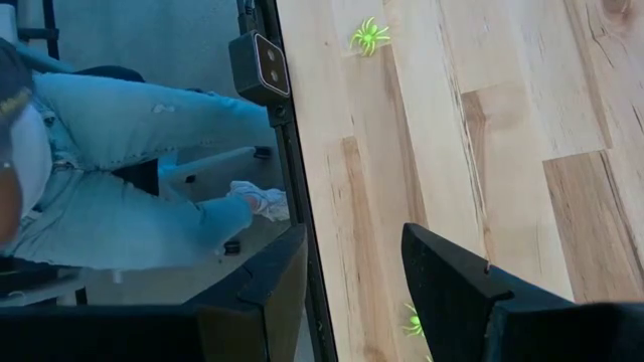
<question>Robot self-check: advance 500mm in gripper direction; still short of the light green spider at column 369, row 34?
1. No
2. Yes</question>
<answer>1</answer>
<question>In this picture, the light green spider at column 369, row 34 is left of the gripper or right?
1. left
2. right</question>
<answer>2</answer>
